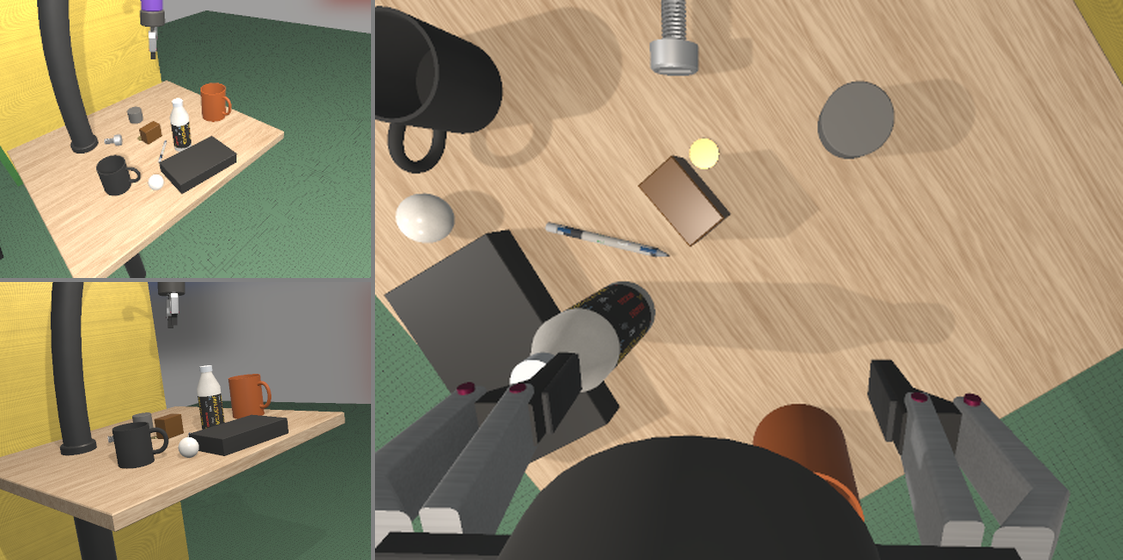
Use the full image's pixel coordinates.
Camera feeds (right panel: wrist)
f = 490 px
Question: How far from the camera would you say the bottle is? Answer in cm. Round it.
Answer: 33 cm

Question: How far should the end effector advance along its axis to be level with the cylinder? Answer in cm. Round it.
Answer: 23 cm

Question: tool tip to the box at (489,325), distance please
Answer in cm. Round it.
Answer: 34 cm

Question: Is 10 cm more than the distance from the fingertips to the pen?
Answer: nope

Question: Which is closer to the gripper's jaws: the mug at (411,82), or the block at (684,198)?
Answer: the block

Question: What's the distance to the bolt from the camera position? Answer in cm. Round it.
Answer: 37 cm

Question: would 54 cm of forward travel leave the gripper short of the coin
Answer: nope

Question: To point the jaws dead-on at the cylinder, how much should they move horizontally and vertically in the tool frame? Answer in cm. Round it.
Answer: right: 8 cm; up: 8 cm

